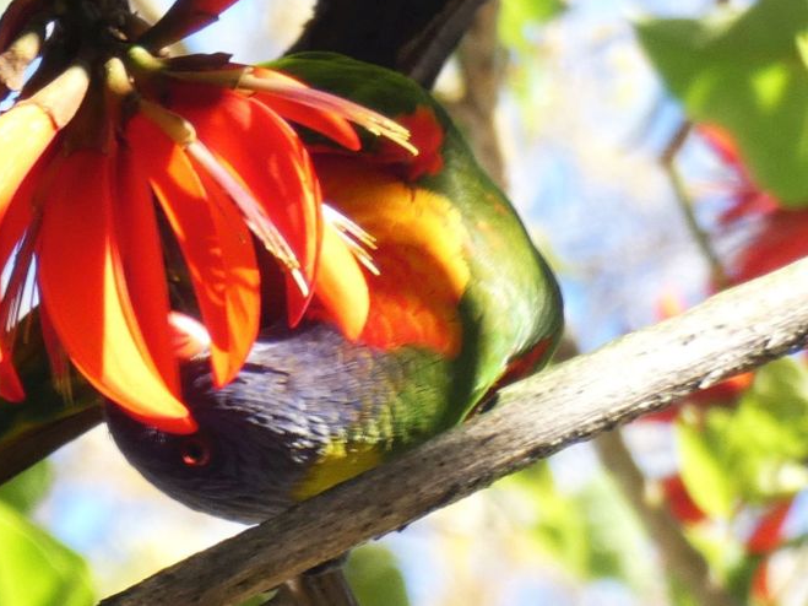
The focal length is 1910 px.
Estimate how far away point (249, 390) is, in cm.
52.2
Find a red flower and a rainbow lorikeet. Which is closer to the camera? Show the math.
Red flower: pixel (120, 191), depth ≈ 44.9 cm
Rainbow lorikeet: pixel (405, 345), depth ≈ 55.8 cm
Comparison: 44.9 < 55.8
Closer: red flower
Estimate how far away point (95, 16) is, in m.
0.45
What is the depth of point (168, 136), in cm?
43.8
